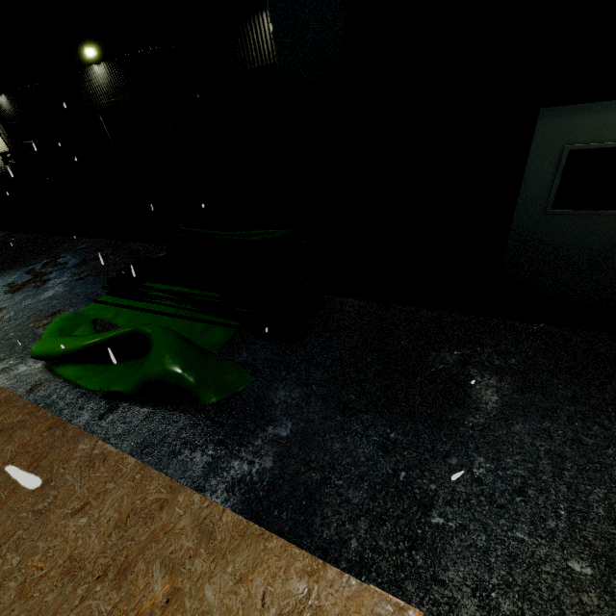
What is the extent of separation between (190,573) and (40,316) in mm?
7734

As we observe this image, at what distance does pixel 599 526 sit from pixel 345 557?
6.72 feet

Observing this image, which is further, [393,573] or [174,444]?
[174,444]

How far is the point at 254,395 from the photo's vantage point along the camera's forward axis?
4.06 meters

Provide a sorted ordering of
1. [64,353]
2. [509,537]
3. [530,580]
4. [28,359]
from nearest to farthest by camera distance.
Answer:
[530,580]
[509,537]
[64,353]
[28,359]

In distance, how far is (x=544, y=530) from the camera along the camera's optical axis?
2.49 metres

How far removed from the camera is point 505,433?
3.17m

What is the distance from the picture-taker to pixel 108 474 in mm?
1555

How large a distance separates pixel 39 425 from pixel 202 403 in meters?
2.15

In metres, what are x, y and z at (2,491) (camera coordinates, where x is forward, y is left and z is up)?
(1.57, 1.56, -0.93)

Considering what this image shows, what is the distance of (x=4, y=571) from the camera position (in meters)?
1.28

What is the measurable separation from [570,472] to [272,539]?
3030 millimetres

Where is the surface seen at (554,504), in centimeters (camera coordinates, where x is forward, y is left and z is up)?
(262, -210, -168)

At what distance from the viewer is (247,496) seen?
10.0 feet

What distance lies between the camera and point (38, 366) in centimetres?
527

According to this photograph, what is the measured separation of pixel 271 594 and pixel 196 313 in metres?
5.04

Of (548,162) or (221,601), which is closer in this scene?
(221,601)

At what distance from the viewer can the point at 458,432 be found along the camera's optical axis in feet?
10.7

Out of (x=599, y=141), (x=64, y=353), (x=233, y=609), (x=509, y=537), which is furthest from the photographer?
(x=64, y=353)

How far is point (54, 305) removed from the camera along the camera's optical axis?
7000mm

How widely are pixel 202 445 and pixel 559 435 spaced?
12.4ft

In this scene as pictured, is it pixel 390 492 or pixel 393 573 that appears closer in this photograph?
pixel 393 573

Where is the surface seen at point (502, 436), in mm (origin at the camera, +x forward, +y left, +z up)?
(3148, -1992, -1313)
